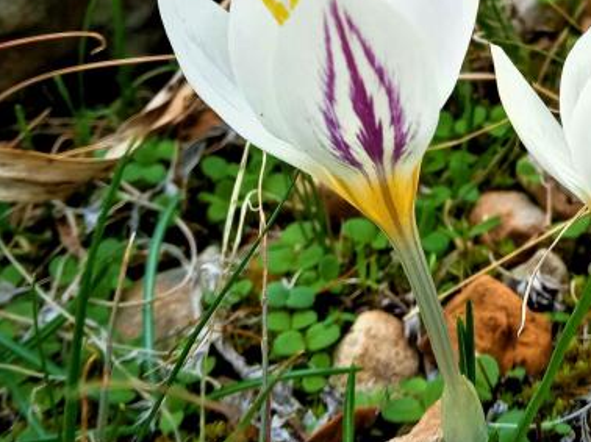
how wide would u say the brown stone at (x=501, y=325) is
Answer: ~1.1cm
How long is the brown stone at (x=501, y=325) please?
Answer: ~1.9cm
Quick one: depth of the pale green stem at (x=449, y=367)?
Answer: ~21.2cm
